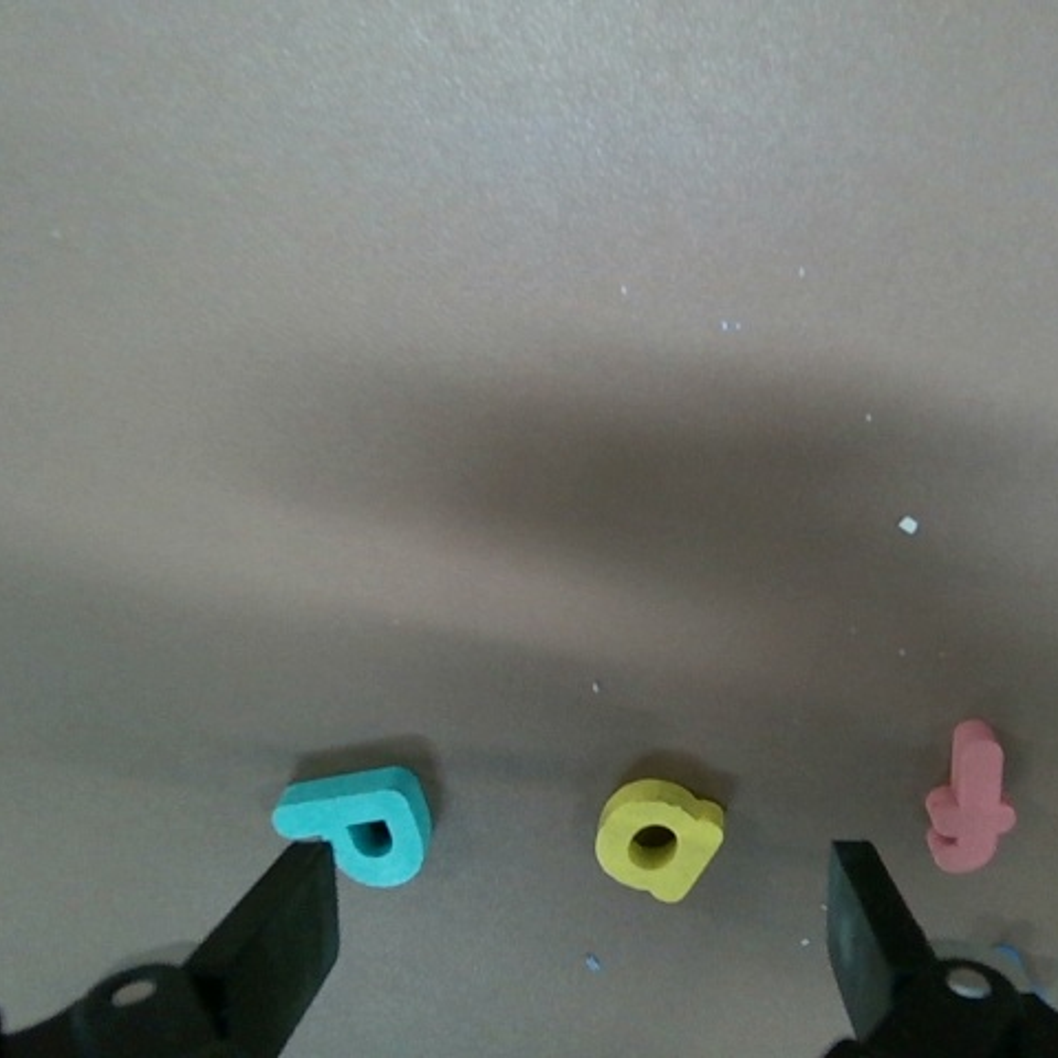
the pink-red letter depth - 18 cm
